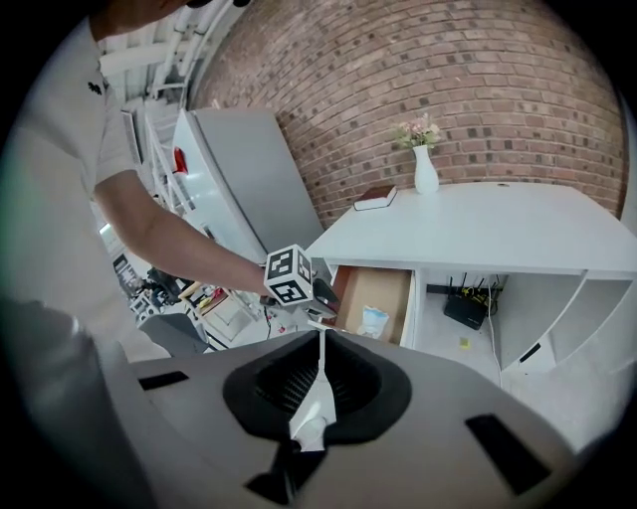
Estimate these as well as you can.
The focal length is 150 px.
**I'd like the distance from the camera to the book near (374, 198).
[1] 100.7 centimetres [2] 24.8 centimetres [3] 39.6 centimetres [4] 63.1 centimetres**
4

**I'd like the distance from the camera to the white vase near (425, 168).
[1] 51.6 centimetres [2] 106.1 centimetres**
1

**I'd like the distance from the camera to the point at (415, 149).
[1] 28.0 centimetres [2] 49.9 centimetres**
2

**I'd like the distance from the camera to the point at (437, 287).
[1] 90.9 centimetres [2] 55.8 centimetres**
1

**I'd like the distance from the camera to the point at (248, 181).
[1] 509.1 centimetres [2] 69.7 centimetres [3] 262.4 centimetres [4] 135.2 centimetres**
2

